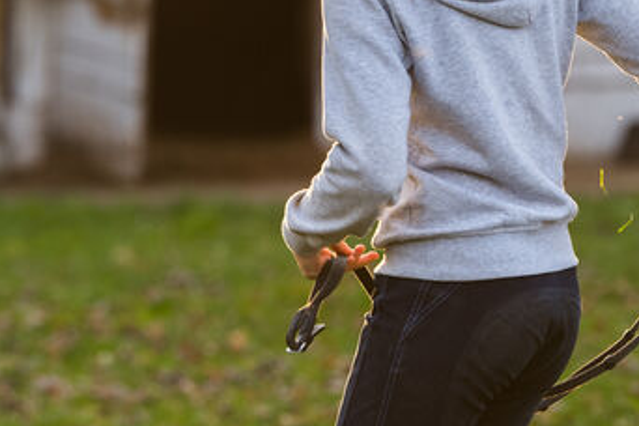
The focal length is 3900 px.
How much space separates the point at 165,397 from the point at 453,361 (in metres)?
7.11

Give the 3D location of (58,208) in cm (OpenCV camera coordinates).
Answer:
(-123, -2, 1839)

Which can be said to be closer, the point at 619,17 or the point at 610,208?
the point at 619,17

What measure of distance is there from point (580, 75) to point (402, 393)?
15504 mm

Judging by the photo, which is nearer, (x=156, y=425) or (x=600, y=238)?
(x=156, y=425)

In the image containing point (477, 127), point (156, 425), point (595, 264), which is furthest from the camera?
point (595, 264)

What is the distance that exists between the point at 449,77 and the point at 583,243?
11517 millimetres

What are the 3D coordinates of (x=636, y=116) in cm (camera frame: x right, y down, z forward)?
(169, -51, 2075)

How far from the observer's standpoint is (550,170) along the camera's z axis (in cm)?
546

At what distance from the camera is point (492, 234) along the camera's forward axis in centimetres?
534

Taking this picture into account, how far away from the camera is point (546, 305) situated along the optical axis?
5.39m

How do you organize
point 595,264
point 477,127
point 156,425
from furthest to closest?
point 595,264, point 156,425, point 477,127

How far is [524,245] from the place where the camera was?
537 centimetres

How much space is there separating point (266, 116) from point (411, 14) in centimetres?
2035

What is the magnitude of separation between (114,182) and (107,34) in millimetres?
802

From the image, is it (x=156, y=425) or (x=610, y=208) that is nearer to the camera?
(x=156, y=425)

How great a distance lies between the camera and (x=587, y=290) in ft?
48.7

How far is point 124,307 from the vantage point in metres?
14.7

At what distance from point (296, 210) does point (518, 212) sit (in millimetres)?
314

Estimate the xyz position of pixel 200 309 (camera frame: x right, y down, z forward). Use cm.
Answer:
(-44, 36, 1463)

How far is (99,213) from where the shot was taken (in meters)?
18.2

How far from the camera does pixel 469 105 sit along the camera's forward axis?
17.3 feet

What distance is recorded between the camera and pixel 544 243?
542 cm
